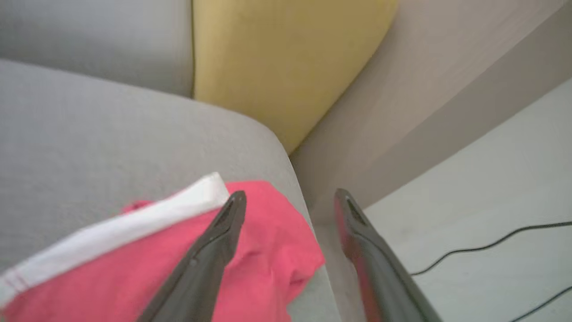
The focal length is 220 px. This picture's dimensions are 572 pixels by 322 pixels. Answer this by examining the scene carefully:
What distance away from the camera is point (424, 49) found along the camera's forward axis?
362 mm

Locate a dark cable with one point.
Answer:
(491, 245)

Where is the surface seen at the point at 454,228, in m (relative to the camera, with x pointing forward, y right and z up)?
(0.534, 0.415, -0.121)

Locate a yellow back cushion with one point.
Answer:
[277,57]

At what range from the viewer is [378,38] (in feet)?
1.365

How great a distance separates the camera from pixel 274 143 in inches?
16.48

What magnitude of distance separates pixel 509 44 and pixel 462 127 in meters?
0.175

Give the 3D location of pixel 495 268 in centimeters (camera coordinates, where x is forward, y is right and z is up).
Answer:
(45.9, 45.5, -19.3)

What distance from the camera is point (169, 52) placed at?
45.2cm

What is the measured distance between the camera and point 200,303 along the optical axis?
63 mm

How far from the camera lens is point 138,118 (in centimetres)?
27.8

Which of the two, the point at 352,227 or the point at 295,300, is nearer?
the point at 352,227

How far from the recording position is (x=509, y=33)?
0.269 metres

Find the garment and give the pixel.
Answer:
[148, 268]

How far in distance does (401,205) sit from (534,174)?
0.293 meters

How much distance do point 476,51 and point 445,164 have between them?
0.321 m

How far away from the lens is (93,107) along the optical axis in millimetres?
253

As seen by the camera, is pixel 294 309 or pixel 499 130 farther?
pixel 499 130

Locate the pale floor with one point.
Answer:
(491, 179)

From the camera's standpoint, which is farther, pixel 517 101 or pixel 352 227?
pixel 517 101

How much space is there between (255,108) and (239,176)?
233 millimetres
